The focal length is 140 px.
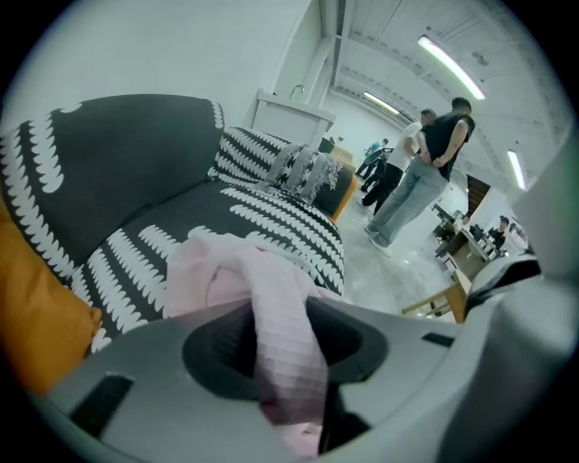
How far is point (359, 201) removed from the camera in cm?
211.2

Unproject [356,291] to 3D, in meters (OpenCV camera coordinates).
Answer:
(0.421, 0.373, 0.754)

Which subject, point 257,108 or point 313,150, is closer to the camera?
point 313,150

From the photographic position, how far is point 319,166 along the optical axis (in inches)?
17.29

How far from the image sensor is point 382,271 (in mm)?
966

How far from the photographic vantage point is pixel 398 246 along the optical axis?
1.409m

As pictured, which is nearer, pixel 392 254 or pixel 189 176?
pixel 189 176

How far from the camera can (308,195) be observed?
49.0cm

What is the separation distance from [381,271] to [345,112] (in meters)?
4.347

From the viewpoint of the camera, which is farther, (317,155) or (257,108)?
(257,108)

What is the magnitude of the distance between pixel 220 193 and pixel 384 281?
1.194 m

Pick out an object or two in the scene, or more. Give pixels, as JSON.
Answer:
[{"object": "cloth", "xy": [284, 335]}]

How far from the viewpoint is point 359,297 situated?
0.730m

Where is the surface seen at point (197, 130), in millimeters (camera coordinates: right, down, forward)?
(-287, -319, 324)

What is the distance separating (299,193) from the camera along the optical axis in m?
0.500

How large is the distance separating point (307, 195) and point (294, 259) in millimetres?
297

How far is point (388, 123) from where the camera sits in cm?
297.2

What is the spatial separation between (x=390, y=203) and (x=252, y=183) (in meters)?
1.227
